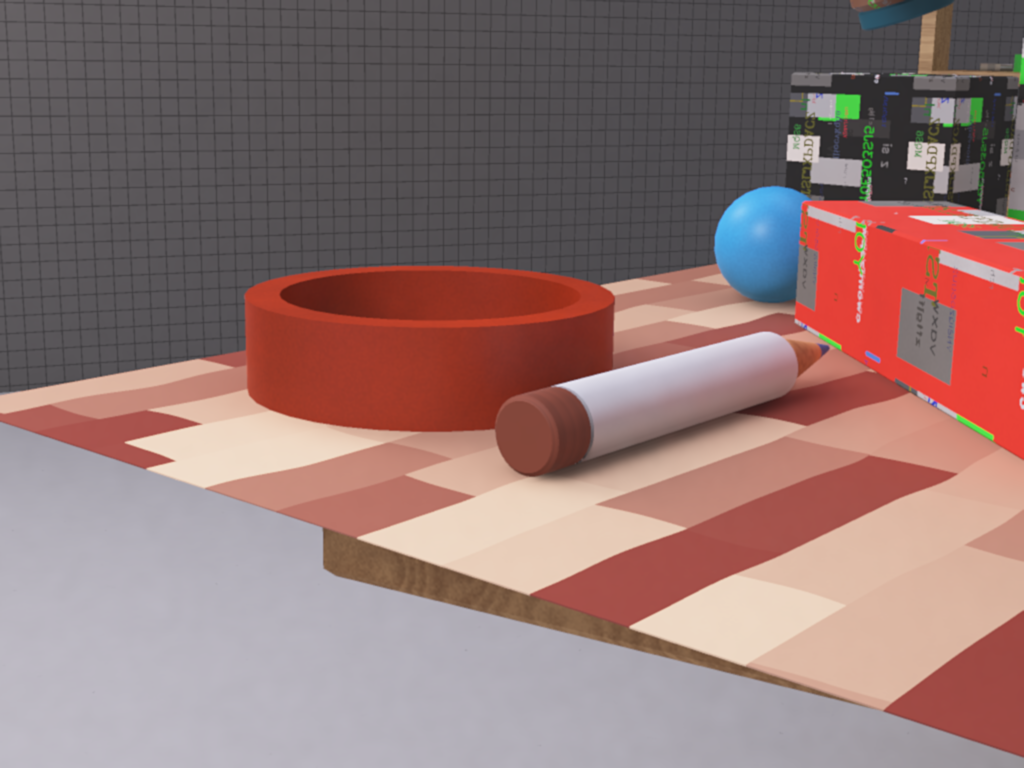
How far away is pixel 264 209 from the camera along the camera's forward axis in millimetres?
3081

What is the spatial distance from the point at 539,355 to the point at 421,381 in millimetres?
28

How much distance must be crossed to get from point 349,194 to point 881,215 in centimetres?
279.0

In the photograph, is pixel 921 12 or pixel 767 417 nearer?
pixel 767 417

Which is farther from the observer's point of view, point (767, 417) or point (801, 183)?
point (801, 183)

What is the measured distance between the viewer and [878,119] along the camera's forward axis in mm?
590

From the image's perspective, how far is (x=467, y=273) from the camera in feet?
1.326

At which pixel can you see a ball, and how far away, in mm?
(761, 244), 481 mm

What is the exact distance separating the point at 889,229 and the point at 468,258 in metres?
2.915

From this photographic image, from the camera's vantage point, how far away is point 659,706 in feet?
5.225

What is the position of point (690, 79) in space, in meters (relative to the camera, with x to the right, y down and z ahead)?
(0.418, -0.713, 3.402)

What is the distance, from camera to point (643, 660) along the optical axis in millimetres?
1712

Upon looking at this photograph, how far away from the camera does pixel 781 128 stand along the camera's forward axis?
11.567 feet

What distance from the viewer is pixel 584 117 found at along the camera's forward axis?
10.890ft

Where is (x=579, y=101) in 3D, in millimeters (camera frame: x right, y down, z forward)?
(154, -643, 3306)

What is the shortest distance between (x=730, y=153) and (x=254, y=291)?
3219 millimetres

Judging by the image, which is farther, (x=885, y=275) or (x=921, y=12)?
(x=921, y=12)

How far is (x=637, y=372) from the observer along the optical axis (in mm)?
316
